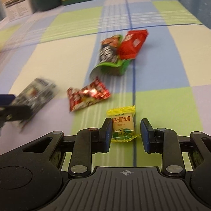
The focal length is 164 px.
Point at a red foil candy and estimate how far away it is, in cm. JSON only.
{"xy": [88, 95], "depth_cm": 20.2}
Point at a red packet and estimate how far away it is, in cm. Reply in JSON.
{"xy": [133, 43], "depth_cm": 24.9}
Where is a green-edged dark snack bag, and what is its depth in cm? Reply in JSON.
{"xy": [111, 57], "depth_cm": 21.7}
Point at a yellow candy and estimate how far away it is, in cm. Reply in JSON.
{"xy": [122, 123], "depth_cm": 14.9}
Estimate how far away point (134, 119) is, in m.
0.182
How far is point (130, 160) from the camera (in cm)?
15.0
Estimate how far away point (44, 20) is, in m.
0.444
